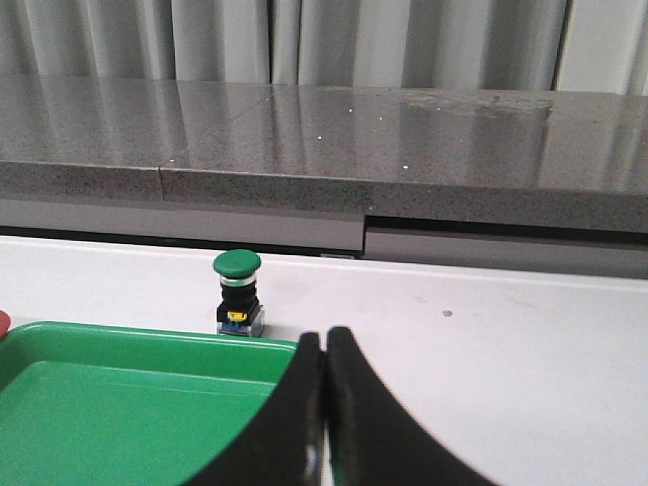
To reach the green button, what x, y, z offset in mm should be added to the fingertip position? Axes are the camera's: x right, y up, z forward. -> (-70, 6, 274)
